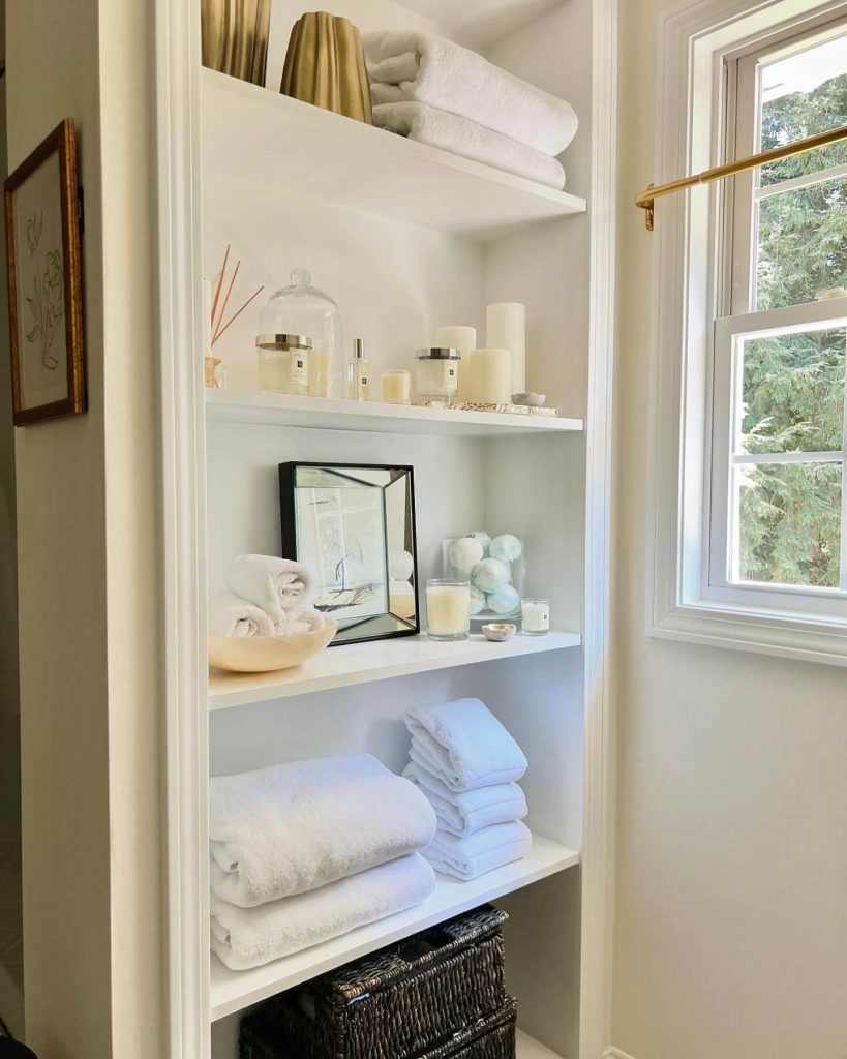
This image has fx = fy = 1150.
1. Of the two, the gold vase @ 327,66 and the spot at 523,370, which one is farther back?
The spot at 523,370
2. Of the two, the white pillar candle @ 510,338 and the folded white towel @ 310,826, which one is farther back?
The white pillar candle
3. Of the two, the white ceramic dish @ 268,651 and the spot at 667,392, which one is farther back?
The spot at 667,392
